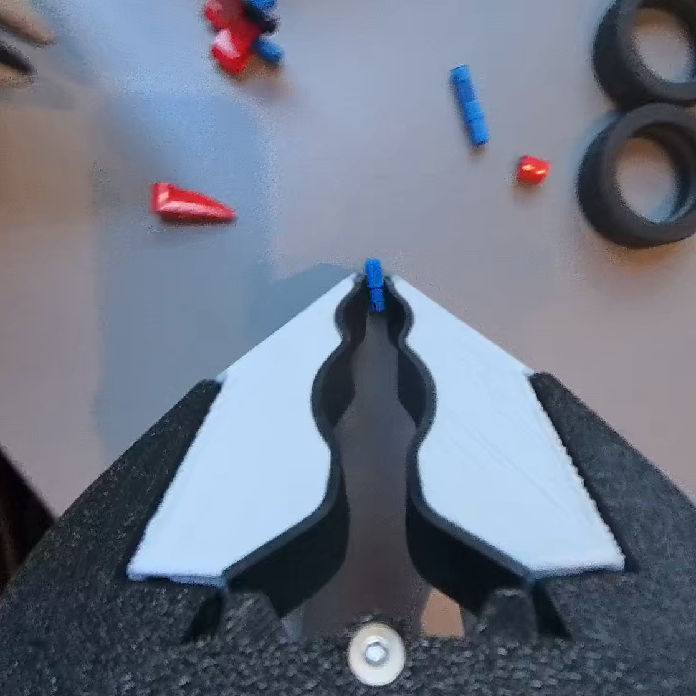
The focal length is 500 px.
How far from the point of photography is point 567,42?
0.506 ft

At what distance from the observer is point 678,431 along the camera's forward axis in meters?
0.161

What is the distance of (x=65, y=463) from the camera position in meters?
0.152

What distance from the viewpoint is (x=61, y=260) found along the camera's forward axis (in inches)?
5.91

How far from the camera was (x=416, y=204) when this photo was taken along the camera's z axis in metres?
0.154

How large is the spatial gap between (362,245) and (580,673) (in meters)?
0.124

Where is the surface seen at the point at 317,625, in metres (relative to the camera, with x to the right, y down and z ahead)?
(-0.009, 0.084, 0.158)

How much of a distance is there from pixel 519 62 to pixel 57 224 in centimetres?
14.9

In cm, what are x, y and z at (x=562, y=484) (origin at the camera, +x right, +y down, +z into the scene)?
(3.2, 2.0, 7.4)

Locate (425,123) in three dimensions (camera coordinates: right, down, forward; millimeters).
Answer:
(25, -71, 153)

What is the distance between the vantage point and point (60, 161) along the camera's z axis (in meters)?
0.149

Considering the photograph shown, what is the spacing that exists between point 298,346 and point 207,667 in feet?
0.208

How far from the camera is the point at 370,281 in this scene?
0.145 m

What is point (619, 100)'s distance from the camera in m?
0.152

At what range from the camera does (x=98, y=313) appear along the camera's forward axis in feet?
0.496
